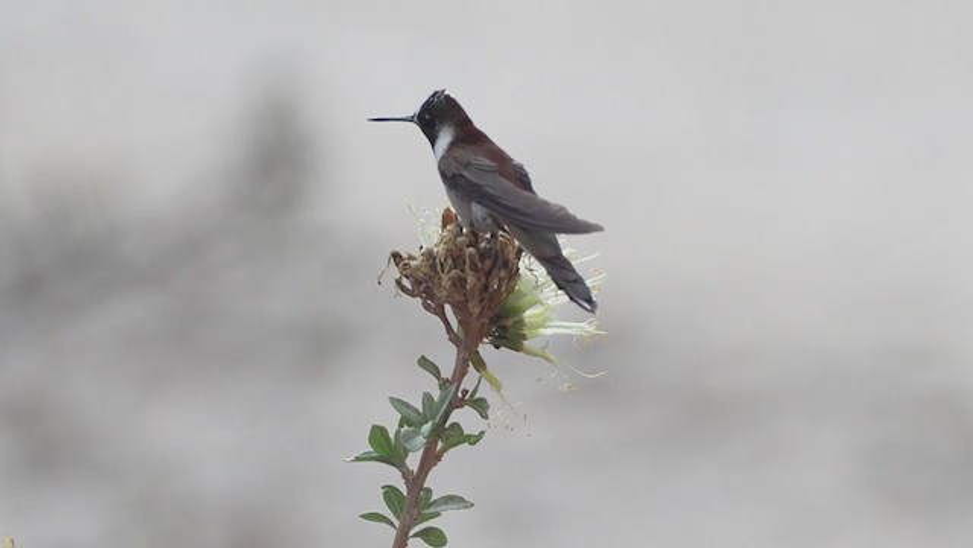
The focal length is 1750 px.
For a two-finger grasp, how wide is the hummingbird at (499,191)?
around 3.3 cm
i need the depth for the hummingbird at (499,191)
around 68.1 cm
